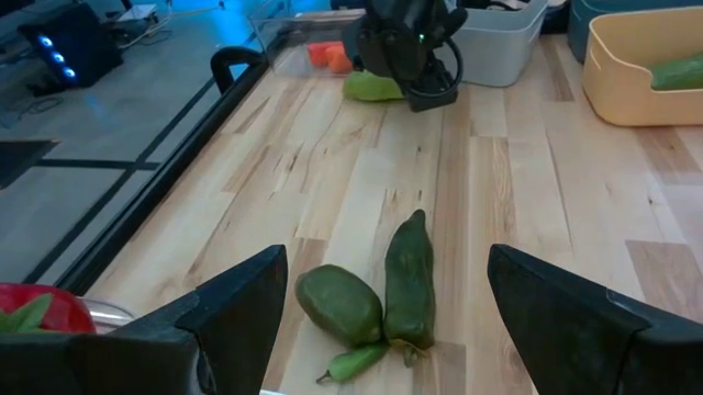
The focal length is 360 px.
<question>At what distance from the camera does the spot at x=483, y=108 appear? Reply in plain English.</question>
<answer>Around 47 cm.</answer>
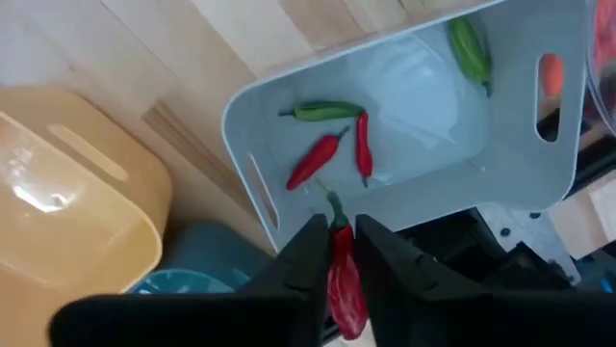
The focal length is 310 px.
<question>At what distance from the camera does the spot at x=136, y=37 appear? Reply in plain English.</question>
<answer>Around 21 cm.</answer>
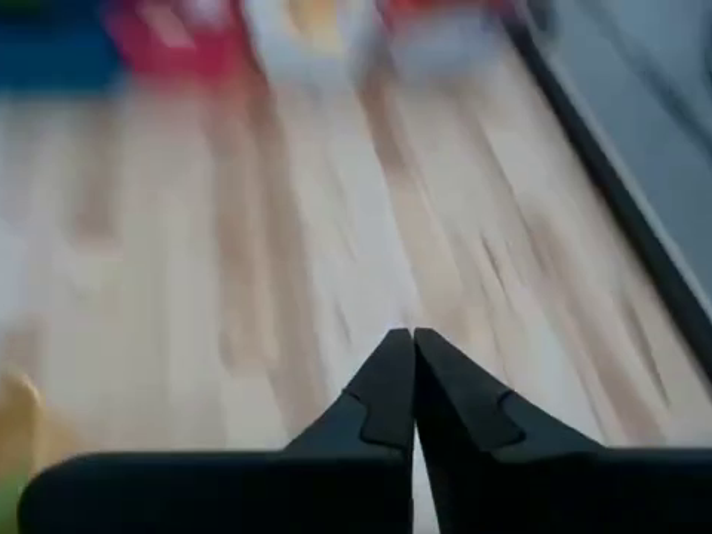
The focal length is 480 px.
<question>At what distance from the camera does the spot at x=51, y=238 appear? Reply in plain English.</question>
<answer>Around 43 cm.</answer>
